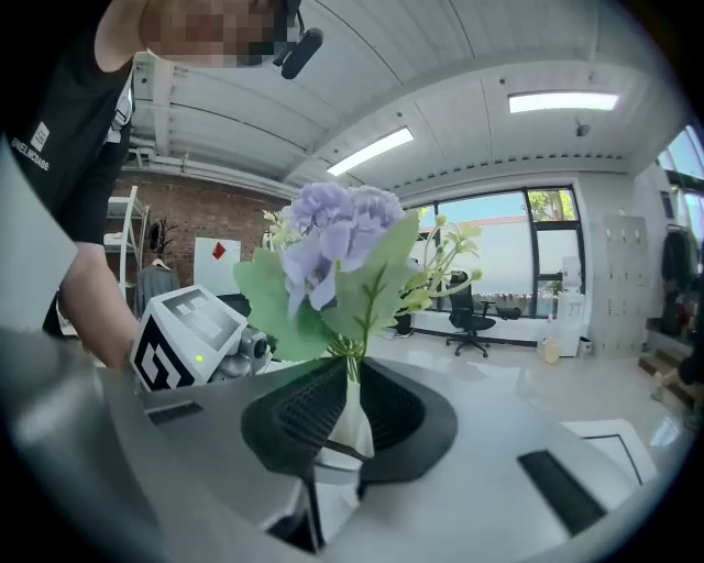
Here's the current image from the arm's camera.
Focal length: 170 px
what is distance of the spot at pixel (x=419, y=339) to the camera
248cm.
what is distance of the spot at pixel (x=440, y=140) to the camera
166cm.
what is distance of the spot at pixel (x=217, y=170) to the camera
159cm.
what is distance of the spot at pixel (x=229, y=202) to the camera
208cm.
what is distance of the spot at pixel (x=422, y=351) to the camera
207cm.
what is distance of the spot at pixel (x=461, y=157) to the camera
192cm.
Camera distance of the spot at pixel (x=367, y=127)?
157cm.
